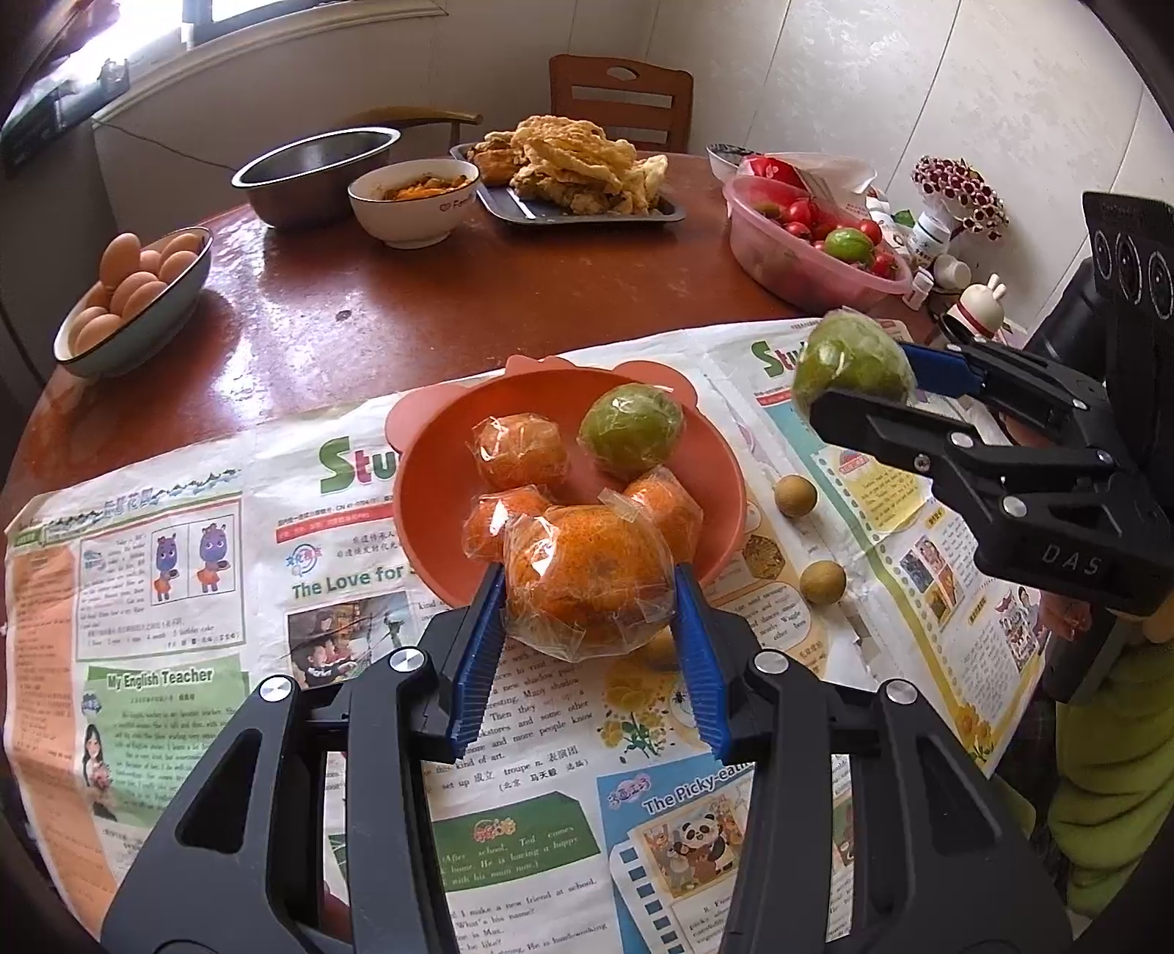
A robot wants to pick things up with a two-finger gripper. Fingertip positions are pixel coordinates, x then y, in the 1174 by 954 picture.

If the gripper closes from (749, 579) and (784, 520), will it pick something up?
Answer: No

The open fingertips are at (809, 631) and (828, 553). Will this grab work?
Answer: Yes

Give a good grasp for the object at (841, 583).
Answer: [[794, 551], [837, 625]]

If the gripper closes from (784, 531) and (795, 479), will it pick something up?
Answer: Yes

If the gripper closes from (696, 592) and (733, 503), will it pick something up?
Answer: No

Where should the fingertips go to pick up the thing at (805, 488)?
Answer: [[786, 545], [791, 467]]

